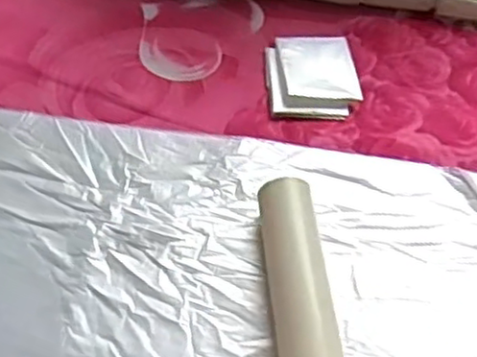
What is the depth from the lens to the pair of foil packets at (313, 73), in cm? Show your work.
Opposite edges: (265, 79), (358, 79)
Physical span across the line of sight ≈ 7.9 cm
Apparent span = 358 − 265 = 93 px
Focal length ≈ 690 px
Depth = focal length × physical span ÷ apparent span = 690 × 7.9 ÷ 93 = 58.6 cm
